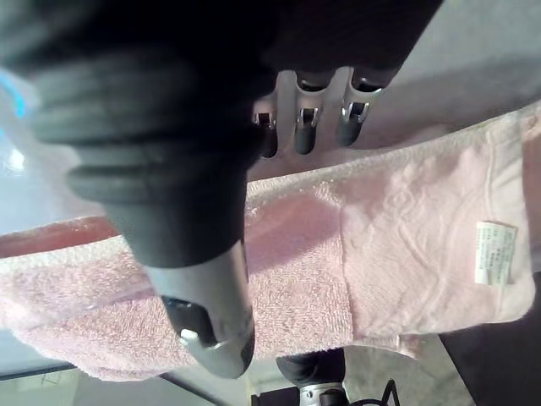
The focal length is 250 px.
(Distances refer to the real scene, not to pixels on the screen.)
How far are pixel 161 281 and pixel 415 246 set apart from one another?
0.184 m

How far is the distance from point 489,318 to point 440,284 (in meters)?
0.059

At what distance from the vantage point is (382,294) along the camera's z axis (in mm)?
180

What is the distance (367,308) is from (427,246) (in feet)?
0.216

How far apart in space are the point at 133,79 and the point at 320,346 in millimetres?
191

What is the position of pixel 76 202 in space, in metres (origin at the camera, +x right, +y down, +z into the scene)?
(-0.112, -0.006, 0.153)

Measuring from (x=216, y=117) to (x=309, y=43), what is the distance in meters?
0.038

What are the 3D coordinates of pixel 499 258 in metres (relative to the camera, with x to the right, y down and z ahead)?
(0.179, 0.035, 0.191)

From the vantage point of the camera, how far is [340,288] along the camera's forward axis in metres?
0.174

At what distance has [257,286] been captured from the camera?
0.169 metres

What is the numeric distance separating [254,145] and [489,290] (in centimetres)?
23.2

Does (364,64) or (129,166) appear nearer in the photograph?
(129,166)

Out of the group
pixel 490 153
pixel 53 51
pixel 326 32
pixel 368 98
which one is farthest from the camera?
pixel 490 153

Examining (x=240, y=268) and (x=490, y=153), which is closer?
(x=240, y=268)

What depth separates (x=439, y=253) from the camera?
7.56 inches

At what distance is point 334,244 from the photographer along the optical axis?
0.171 metres

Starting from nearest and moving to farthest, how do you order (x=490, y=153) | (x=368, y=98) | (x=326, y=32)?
(x=326, y=32) < (x=368, y=98) < (x=490, y=153)

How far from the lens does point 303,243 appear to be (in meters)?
0.167

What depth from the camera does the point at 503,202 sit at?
0.191 m

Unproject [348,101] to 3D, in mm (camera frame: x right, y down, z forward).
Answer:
(43, -55, 127)

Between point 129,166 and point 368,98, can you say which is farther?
point 368,98

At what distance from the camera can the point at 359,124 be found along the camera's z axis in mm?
138

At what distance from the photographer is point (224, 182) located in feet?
0.186
